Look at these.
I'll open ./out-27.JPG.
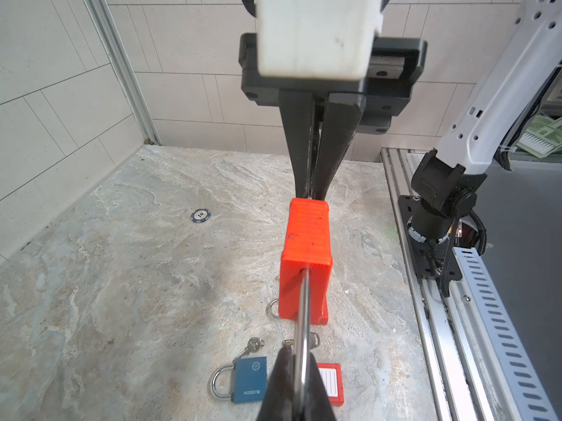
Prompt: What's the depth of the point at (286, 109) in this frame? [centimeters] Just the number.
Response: 13.5

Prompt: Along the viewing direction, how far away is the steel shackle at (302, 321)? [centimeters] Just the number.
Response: 7.8

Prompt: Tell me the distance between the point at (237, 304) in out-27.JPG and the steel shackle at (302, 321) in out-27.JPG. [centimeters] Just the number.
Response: 31.5

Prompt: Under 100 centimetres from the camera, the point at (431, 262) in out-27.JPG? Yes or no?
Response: yes

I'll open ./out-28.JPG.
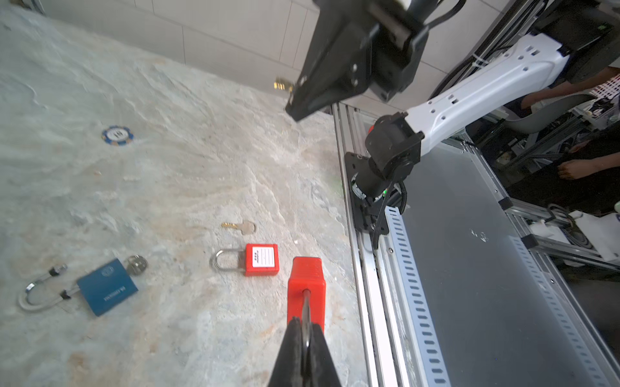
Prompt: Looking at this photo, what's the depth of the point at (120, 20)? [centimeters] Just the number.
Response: 51.1

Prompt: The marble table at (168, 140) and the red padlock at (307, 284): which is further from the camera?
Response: marble table

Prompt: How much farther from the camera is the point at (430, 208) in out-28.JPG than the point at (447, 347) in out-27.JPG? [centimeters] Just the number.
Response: 21.3

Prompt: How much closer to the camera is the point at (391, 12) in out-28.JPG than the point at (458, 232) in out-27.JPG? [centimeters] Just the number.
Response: 28.7

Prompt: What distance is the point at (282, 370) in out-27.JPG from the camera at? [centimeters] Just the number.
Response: 7.4

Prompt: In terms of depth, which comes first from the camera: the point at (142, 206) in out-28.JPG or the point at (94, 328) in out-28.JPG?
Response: point at (94, 328) in out-28.JPG

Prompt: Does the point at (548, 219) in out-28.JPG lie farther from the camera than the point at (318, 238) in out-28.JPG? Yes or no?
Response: yes

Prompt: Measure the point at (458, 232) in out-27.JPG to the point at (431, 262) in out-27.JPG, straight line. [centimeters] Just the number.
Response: 10.9

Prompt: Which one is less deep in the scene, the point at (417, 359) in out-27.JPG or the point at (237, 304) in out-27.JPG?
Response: point at (417, 359) in out-27.JPG

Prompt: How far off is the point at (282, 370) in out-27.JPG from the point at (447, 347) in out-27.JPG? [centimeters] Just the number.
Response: 34.7

